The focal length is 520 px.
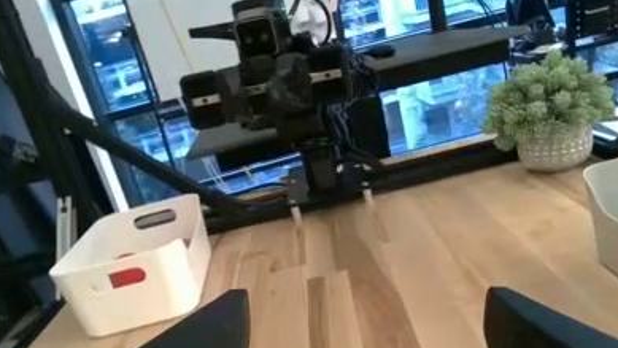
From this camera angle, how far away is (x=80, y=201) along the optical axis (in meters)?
0.752

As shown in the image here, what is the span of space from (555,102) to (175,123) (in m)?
3.069

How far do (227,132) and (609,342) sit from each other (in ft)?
3.866

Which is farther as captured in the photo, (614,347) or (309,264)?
(309,264)

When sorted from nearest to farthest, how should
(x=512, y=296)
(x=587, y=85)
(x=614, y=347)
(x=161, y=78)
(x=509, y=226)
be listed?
1. (x=614, y=347)
2. (x=512, y=296)
3. (x=509, y=226)
4. (x=587, y=85)
5. (x=161, y=78)

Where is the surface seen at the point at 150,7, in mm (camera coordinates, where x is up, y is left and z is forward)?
(986, 946, 3204)

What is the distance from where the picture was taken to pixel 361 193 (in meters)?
0.754

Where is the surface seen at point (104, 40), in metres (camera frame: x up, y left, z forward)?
(0.847, 1.315, 3.438)

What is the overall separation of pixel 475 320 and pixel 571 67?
1.265 feet

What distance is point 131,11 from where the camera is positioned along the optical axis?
10.560 feet

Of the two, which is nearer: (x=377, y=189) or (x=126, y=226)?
(x=126, y=226)

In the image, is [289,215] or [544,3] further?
[544,3]

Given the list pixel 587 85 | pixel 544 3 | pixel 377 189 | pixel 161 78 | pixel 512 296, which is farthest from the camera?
pixel 161 78

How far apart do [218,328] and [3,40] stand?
73.5 cm

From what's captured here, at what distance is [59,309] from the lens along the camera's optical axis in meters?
0.640

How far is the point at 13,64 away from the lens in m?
0.695

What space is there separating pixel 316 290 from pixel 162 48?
3019 millimetres

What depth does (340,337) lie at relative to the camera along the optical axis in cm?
42.6

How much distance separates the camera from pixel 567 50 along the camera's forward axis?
7.437 feet

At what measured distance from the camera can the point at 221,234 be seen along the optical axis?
2.476 ft

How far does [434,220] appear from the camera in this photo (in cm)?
61.4

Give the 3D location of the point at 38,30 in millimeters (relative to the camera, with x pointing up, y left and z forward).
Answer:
(825, 1574, 3131)

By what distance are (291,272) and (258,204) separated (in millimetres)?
216
